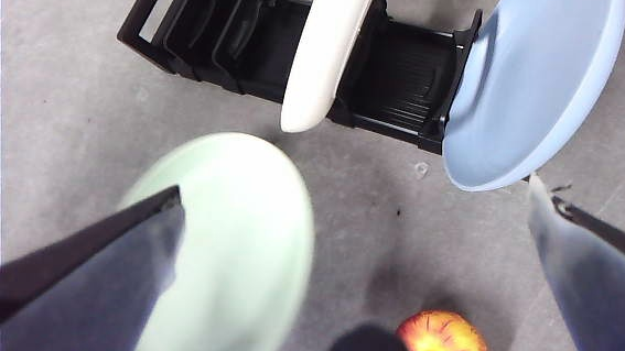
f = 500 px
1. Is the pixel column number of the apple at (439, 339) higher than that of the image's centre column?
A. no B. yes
B. yes
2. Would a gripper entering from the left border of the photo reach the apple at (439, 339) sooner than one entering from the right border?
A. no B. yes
A. no
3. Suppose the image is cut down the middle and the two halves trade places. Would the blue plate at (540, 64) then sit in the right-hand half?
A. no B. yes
A. no
